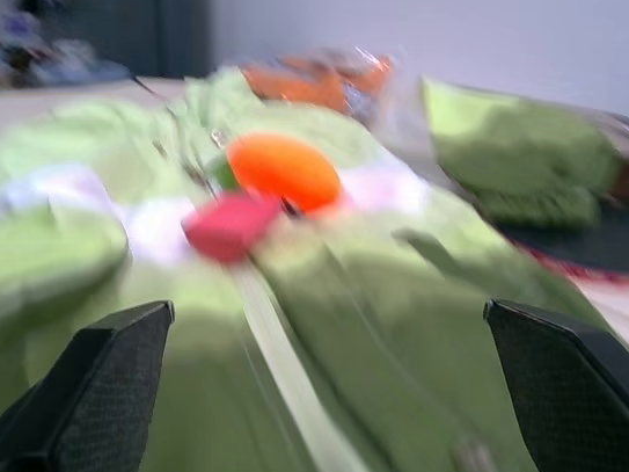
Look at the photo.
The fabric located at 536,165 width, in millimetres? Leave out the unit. 146
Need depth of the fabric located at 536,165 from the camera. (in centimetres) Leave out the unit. 35.4
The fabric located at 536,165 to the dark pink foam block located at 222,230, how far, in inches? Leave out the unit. 9.9
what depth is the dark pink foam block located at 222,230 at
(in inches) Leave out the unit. 10.9
